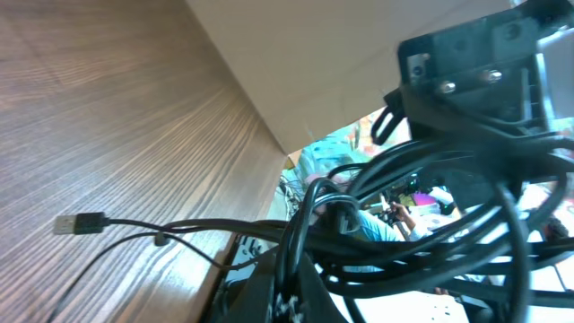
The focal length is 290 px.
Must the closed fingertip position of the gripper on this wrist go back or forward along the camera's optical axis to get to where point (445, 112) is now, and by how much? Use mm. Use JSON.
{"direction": "forward", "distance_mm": 55}

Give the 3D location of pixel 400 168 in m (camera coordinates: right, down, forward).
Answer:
(0.060, 0.003, 0.153)

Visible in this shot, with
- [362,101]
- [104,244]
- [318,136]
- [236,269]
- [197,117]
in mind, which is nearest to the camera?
[104,244]

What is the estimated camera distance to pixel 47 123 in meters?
0.34

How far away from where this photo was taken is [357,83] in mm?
794

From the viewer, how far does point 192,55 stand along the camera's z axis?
2.233ft

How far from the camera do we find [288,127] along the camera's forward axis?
0.89 meters

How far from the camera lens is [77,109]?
381mm

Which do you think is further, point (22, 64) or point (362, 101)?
point (362, 101)

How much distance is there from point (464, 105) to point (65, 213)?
15.48 inches

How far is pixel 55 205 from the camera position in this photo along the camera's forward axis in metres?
0.32

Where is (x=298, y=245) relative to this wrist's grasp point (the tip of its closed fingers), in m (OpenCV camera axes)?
(0.004, -0.009, -0.010)

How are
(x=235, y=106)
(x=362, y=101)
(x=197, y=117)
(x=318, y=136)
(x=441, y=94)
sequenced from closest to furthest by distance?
1. (x=441, y=94)
2. (x=197, y=117)
3. (x=235, y=106)
4. (x=362, y=101)
5. (x=318, y=136)

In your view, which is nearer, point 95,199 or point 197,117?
point 95,199

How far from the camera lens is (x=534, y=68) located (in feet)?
0.49

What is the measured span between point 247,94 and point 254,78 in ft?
0.17

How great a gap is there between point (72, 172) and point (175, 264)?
181mm

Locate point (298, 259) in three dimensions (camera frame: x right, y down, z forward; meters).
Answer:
(0.003, 0.027, 0.081)

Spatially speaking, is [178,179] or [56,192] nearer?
[56,192]

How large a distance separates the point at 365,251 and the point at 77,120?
0.41 meters

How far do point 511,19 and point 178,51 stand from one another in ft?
2.05

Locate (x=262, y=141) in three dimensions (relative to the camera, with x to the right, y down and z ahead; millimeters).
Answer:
(-70, -59, 818)

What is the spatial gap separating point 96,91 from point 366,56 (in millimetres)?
616

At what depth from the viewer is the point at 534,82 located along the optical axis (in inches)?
5.90

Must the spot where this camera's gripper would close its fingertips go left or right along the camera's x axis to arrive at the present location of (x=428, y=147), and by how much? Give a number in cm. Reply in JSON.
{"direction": "right", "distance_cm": 7.7}

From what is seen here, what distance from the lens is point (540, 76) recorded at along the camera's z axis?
0.484 ft

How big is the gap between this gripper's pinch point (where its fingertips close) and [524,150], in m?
0.11
